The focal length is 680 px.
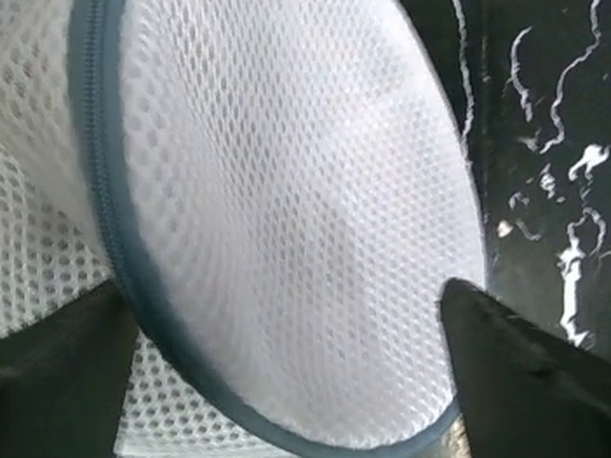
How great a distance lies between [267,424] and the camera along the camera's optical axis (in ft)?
0.48

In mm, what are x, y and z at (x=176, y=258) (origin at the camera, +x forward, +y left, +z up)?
(133, 25, -6)

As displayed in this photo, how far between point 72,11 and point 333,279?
8.5 centimetres

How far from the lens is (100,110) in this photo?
0.13 meters

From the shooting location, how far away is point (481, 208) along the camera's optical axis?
0.947 ft

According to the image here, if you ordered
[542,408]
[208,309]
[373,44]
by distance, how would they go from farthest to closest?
[373,44]
[208,309]
[542,408]

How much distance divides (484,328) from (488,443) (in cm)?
2.0

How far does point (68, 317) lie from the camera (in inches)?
4.64

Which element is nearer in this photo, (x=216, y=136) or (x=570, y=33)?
(x=216, y=136)

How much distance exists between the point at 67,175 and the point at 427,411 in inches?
4.29

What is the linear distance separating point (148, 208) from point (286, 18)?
71 millimetres

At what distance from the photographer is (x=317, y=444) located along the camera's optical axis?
156 mm

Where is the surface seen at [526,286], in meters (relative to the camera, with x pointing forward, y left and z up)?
(0.296, -0.096, -0.025)

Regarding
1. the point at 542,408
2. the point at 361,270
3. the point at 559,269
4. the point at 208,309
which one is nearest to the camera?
the point at 542,408

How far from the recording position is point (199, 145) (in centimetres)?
14.3

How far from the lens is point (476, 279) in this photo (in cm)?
21.5

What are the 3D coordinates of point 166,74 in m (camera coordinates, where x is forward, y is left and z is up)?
(0.140, 0.029, 0.032)

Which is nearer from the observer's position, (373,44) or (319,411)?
(319,411)

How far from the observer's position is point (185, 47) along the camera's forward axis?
0.478 ft

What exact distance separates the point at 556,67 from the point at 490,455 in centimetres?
22.4

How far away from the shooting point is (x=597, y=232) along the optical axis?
12.03 inches

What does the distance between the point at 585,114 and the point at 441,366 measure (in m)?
0.17

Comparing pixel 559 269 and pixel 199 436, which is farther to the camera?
pixel 559 269
